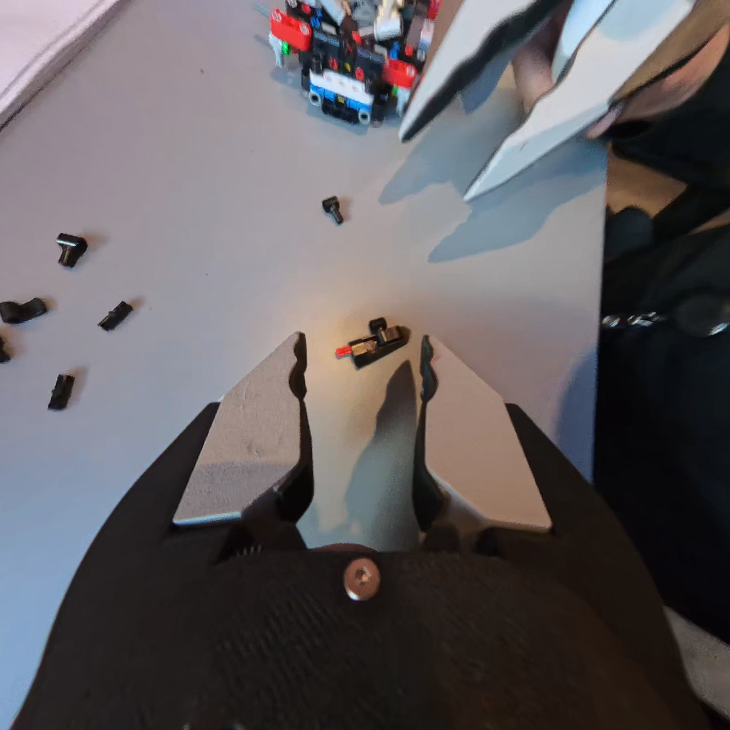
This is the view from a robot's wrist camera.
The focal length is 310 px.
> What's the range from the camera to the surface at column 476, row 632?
4.4 cm
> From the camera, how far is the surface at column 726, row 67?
19.6 cm
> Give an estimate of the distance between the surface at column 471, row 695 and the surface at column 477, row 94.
24.8 cm
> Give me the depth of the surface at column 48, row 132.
16.3 cm
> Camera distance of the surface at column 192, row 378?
15.4 cm
